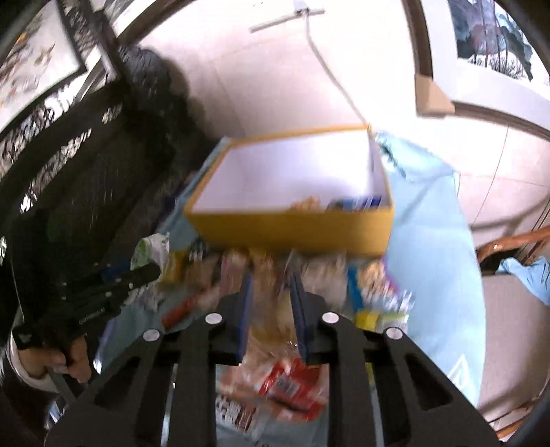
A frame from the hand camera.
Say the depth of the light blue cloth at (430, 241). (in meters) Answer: 0.285 meters
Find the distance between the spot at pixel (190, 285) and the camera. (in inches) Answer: 14.7 inches
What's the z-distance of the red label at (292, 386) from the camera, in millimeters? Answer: 200 millimeters
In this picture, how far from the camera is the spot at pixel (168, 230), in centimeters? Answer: 50.8 centimeters
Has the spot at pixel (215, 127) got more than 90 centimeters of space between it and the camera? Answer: no
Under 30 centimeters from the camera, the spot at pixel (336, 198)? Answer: no
